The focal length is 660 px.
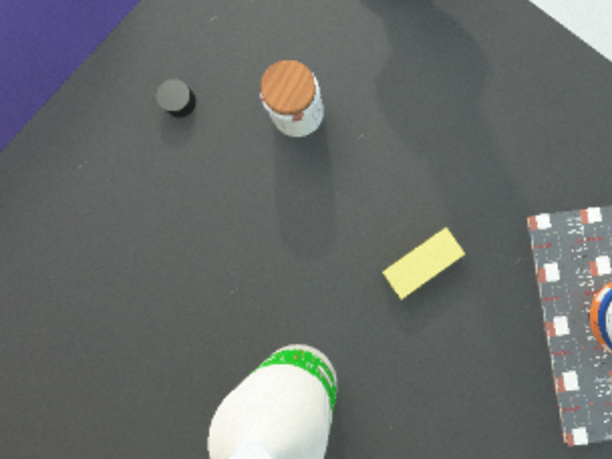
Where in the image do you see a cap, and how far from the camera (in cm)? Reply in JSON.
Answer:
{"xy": [176, 97], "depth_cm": 74.7}

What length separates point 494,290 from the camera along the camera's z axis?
2.414ft

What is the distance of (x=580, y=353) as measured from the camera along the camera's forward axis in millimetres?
710

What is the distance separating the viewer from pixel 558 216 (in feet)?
2.37

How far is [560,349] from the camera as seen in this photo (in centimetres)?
71.3

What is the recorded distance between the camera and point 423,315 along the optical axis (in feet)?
2.43

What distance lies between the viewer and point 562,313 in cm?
71.5

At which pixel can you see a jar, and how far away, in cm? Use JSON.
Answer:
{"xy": [292, 97], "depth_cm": 65.3}

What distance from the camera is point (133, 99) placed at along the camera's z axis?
78.4cm

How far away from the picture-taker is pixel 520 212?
73.8cm
